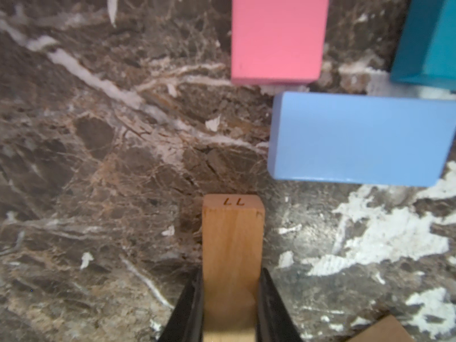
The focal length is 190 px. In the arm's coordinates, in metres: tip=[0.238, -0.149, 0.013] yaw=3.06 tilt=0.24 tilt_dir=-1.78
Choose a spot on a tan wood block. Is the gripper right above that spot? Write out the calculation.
Tan wood block: pixel (233, 214)
Going straight down, the gripper lands at: (230, 278)
Error right in the image ≈ 0.001 m
Error up in the image ≈ 0.038 m
Image right, in the arm's axes = (cos(yaw), sin(yaw)) = (cos(3.06), sin(3.06)) = (-0.997, 0.082)
Image up, in the arm's axes = (-sin(yaw), cos(yaw)) = (-0.082, -0.997)
Move = error right · image right + error up · image up = 0.001 · (-0.997, 0.082) + 0.038 · (-0.082, -0.997) = (-0.004, -0.038) m
Goal = tip + move = (0.238, -0.149) + (-0.004, -0.038) = (0.234, -0.187) m
Distance to move = √((-0.004)² + (-0.038)²) = 0.038 m
Lined up (within 0.02 m)? 0.038 ≥ 0.02, so no
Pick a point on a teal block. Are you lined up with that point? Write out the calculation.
Teal block: pixel (453, 49)
Going straight down, the gripper lands at: (230, 278)
Error right in the image ≈ 0.069 m
Error up in the image ≈ 0.091 m
Image right, in the arm's axes = (cos(yaw), sin(yaw)) = (cos(3.06), sin(3.06)) = (-0.997, 0.082)
Image up, in the arm's axes = (-sin(yaw), cos(yaw)) = (-0.082, -0.997)
Move = error right · image right + error up · image up = 0.069 · (-0.997, 0.082) + 0.091 · (-0.082, -0.997) = (-0.076, -0.085) m
Goal = tip + move = (0.238, -0.149) + (-0.076, -0.085) = (0.162, -0.234) m
Distance to move = √((-0.076)² + (-0.085)²) = 0.114 m
Lined up (within 0.02 m)? 0.114 ≥ 0.02, so no
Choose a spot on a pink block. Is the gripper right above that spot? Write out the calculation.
Pink block: pixel (279, 29)
Going straight down, the gripper lands at: (230, 278)
Error right in the image ≈ 0.015 m
Error up in the image ≈ 0.097 m
Image right, in the arm's axes = (cos(yaw), sin(yaw)) = (cos(3.06), sin(3.06)) = (-0.997, 0.082)
Image up, in the arm's axes = (-sin(yaw), cos(yaw)) = (-0.082, -0.997)
Move = error right · image right + error up · image up = 0.015 · (-0.997, 0.082) + 0.097 · (-0.082, -0.997) = (-0.023, -0.095) m
Goal = tip + move = (0.238, -0.149) + (-0.023, -0.095) = (0.215, -0.244) m
Distance to move = √((-0.023)² + (-0.095)²) = 0.098 m
Lined up (within 0.02 m)? 0.098 ≥ 0.02, so no
